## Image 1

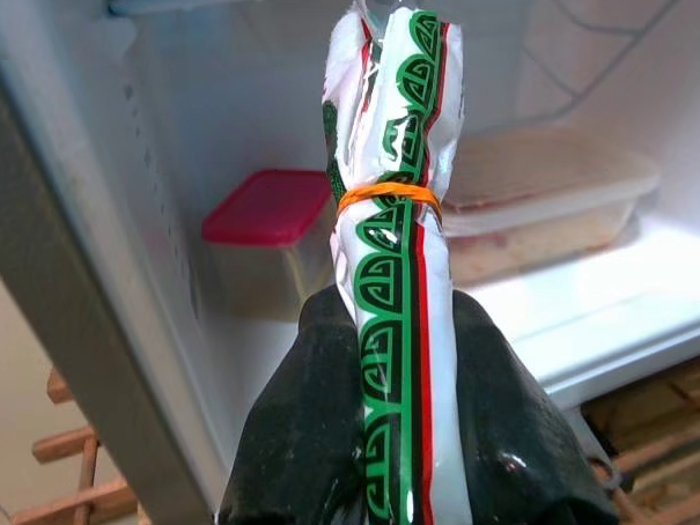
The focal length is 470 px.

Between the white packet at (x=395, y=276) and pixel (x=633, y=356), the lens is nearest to the white packet at (x=395, y=276).
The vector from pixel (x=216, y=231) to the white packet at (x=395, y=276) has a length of 23 cm.
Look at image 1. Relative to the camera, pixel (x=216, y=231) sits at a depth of 28 cm.
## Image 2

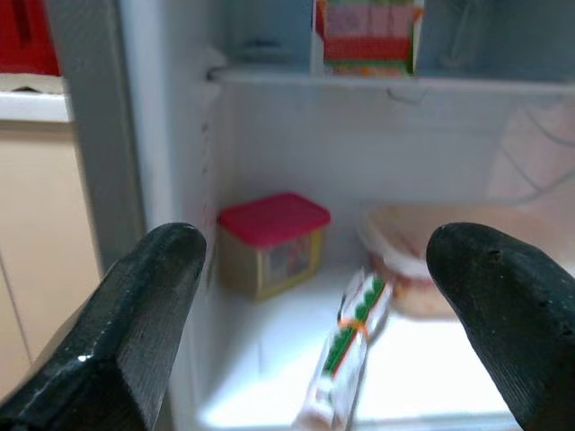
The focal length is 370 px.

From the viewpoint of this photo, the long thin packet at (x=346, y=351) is 28 cm away.
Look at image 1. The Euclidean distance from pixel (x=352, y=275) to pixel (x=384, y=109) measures 4 cm.
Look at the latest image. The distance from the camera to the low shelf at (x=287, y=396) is 28 cm.
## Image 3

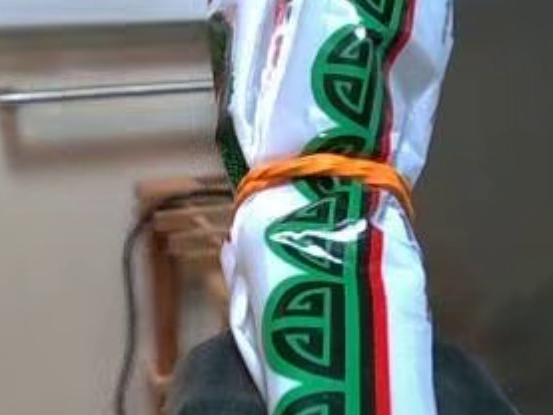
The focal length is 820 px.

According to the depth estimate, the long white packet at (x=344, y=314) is 7 cm from the camera.
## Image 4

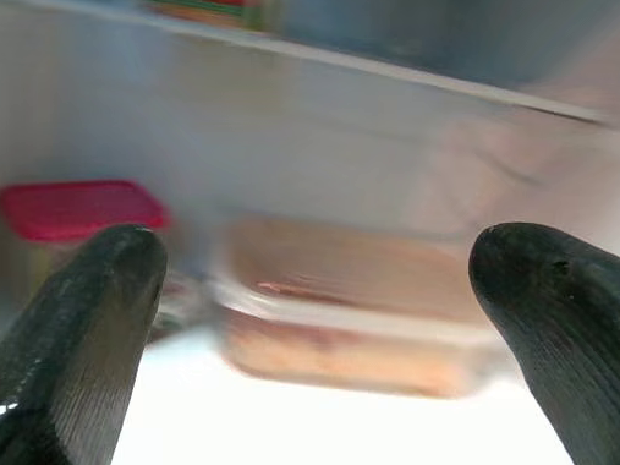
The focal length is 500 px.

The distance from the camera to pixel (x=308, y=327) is 26 cm.
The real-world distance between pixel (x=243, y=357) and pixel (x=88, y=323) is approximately 22 cm.
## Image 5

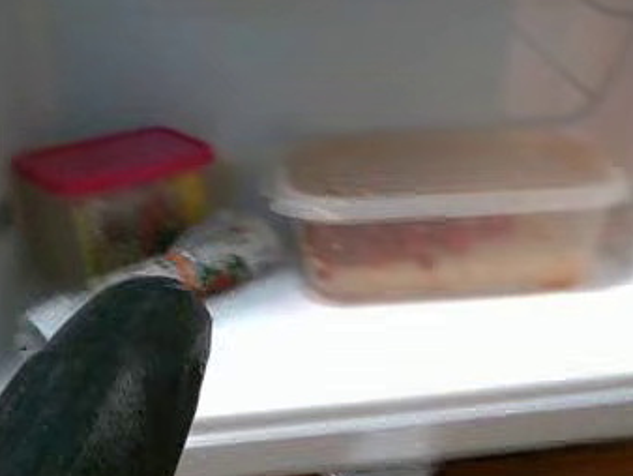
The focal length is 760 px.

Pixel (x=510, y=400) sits 32 cm from the camera.
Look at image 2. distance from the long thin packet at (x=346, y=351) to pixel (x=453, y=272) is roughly 21 cm
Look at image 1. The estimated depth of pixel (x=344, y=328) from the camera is 7 cm.
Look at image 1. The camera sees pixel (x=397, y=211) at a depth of 8 cm.
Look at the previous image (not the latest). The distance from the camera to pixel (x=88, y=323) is 6 cm.
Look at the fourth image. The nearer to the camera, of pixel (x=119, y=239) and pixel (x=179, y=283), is pixel (x=119, y=239).
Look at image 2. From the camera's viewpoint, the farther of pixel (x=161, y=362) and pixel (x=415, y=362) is pixel (x=415, y=362).
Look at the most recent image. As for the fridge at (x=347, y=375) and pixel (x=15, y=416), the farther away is the fridge at (x=347, y=375).
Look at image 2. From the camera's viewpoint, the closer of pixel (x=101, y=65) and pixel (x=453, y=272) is pixel (x=453, y=272).
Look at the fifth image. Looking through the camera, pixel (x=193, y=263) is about 39 cm away.
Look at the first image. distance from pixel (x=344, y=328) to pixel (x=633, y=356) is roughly 26 cm
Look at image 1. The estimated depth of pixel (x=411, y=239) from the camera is 7 cm.
